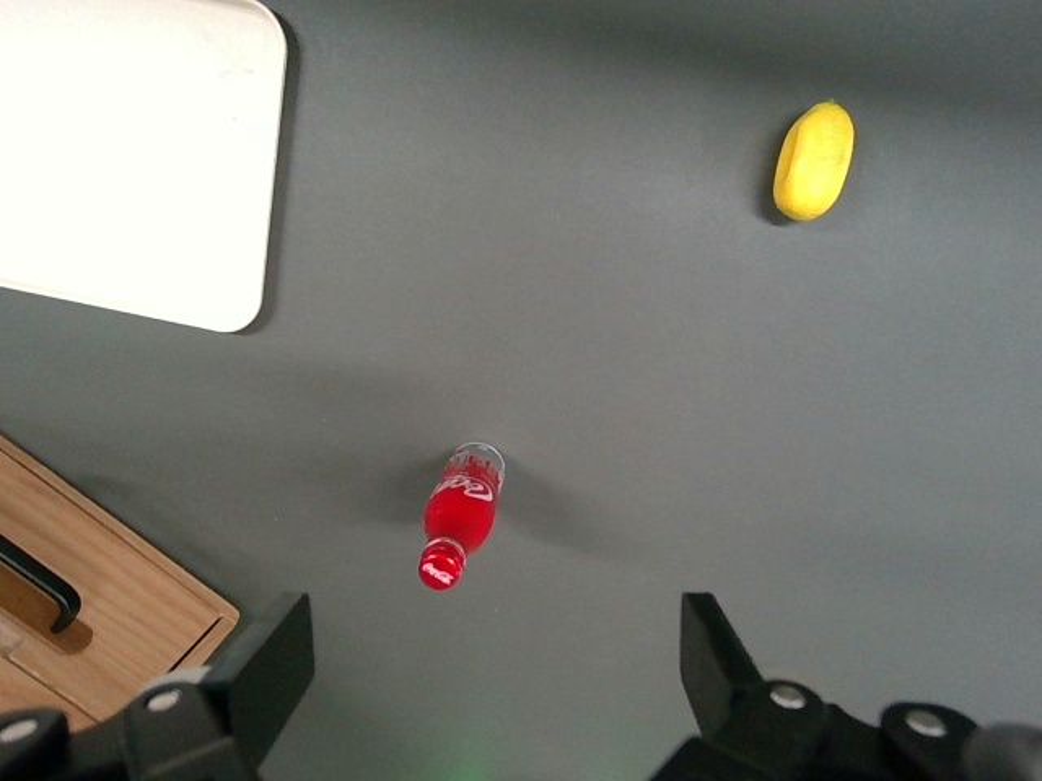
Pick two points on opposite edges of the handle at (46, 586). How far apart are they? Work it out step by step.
Actual size: about 7.4 cm
Opposite edges: (16, 545), (71, 621)
Apparent size = sqrt((71 - 16)^2 + (621 - 545)^2) = 94 px
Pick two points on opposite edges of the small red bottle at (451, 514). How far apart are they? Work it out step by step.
Actual size: about 5.0 cm
Opposite edges: (427, 509), (492, 524)
Apparent size = sqrt((492 - 427)^2 + (524 - 509)^2) = 67 px
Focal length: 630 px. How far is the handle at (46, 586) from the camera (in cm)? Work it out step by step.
Distance from the camera = focal length * actual size / apparent size = 630 * 7.4 / 94 = 49.6 cm
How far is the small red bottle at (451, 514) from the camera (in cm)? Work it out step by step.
Distance from the camera = focal length * actual size / apparent size = 630 * 5.0 / 67 = 47.0 cm
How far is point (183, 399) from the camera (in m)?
0.58
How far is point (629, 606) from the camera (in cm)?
61.7
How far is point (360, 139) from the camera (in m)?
0.52
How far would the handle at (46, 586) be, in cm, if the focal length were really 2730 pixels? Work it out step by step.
Distance from the camera = focal length * actual size / apparent size = 2730 * 7.4 / 94 = 214.9 cm
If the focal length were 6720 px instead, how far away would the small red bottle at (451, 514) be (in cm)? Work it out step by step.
Distance from the camera = focal length * actual size / apparent size = 6720 * 5.0 / 67 = 501.5 cm
